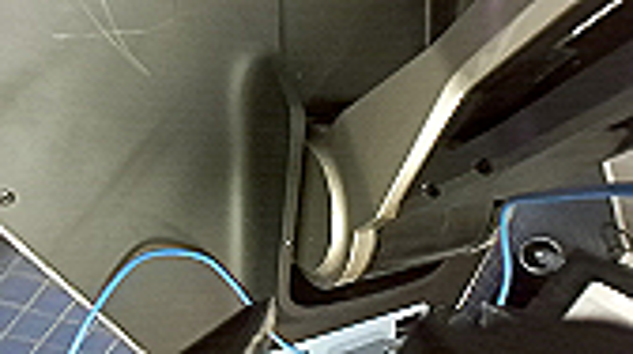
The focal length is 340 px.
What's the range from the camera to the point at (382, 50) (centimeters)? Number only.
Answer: 33.5
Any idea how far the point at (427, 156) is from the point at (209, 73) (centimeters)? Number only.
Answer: 16.0
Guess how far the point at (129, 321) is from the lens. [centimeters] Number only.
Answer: 25.0
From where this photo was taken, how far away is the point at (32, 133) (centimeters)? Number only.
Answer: 20.0
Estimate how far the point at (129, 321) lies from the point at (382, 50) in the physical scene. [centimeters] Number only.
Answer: 32.4
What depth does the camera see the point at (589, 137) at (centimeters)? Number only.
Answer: 14.6
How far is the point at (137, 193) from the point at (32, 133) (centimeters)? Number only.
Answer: 6.8
